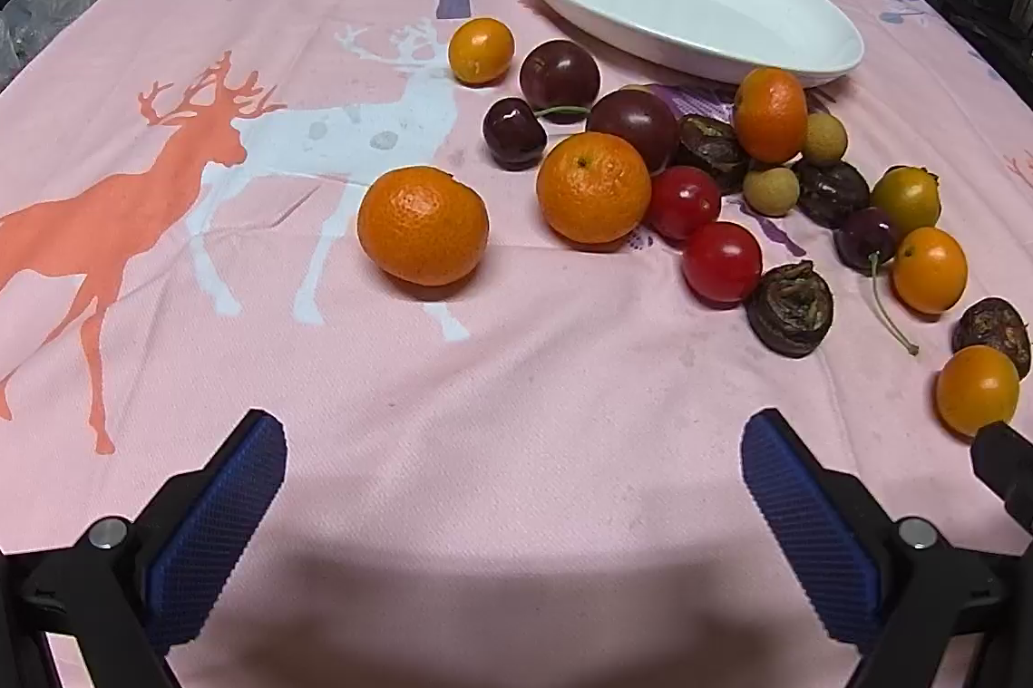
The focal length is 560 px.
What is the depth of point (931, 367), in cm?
18.5
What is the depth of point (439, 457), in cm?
15.7
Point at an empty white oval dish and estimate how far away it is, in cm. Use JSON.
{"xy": [692, 4], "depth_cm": 38.8}
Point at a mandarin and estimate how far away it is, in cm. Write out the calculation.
Position in the image: (422, 226)
Opposite edges: (364, 197), (483, 257)
Span in the image = √((483 − 364)² + (257 − 197)²) = 133 px
Actual span ≈ 4.5 cm
Depth = focal length × actual span / span in the image = 560 × 4.5 / 133 = 18.9 cm
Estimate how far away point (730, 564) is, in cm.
13.7
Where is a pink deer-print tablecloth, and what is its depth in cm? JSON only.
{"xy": [66, 118], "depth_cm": 25.3}
